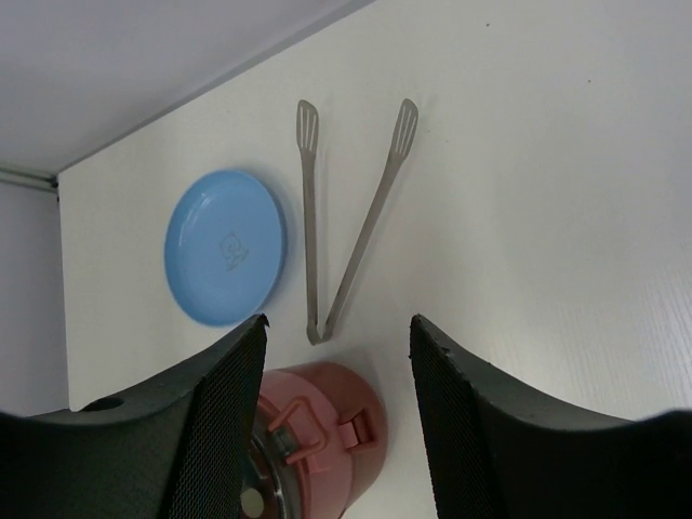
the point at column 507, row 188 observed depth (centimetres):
39.5
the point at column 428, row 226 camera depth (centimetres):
42.8
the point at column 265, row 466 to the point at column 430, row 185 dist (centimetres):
29.7
